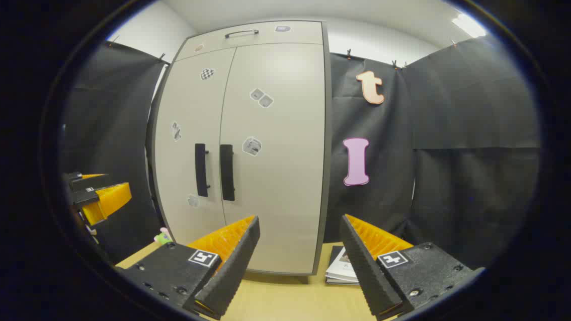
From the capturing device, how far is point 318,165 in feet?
1.22

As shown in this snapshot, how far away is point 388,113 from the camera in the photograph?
2.870 feet

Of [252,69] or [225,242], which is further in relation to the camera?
[252,69]

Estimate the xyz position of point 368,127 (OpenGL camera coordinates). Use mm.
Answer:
(514, 237, -900)

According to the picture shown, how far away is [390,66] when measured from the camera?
2.827 ft

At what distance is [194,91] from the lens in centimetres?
38.0

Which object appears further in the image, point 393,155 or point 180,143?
point 393,155

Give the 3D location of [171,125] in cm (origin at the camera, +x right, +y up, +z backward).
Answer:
(-34.5, 11.6, -38.8)

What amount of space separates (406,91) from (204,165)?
1304 millimetres

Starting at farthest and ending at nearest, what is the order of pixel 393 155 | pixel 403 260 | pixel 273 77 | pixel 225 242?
1. pixel 393 155
2. pixel 273 77
3. pixel 225 242
4. pixel 403 260

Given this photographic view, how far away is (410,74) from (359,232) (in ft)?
4.30

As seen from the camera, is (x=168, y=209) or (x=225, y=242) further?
(x=168, y=209)

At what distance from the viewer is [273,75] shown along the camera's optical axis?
1.187 feet

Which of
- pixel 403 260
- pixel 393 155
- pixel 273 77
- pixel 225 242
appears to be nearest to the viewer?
pixel 403 260

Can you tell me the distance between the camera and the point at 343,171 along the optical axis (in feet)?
3.08

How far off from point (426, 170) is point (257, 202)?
3.339ft

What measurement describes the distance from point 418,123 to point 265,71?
3.331ft

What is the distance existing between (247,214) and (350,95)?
3.173 ft

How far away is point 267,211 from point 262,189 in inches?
2.66

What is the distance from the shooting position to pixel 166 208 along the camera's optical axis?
418 mm

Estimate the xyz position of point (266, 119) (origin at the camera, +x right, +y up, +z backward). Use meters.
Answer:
(-0.045, 0.110, -0.372)

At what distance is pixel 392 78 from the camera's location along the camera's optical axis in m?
0.86

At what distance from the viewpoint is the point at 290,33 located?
1.151 feet
